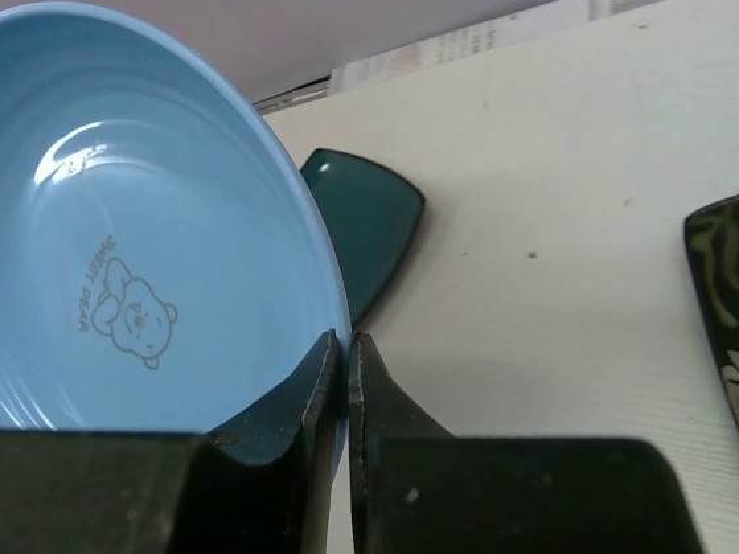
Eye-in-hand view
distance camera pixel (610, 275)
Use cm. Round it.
35 centimetres

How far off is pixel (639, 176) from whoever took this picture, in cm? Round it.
36 centimetres

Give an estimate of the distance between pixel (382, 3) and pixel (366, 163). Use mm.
182 millimetres

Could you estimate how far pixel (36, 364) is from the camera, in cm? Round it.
21 centimetres

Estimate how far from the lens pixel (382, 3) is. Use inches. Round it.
21 inches

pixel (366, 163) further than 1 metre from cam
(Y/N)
N

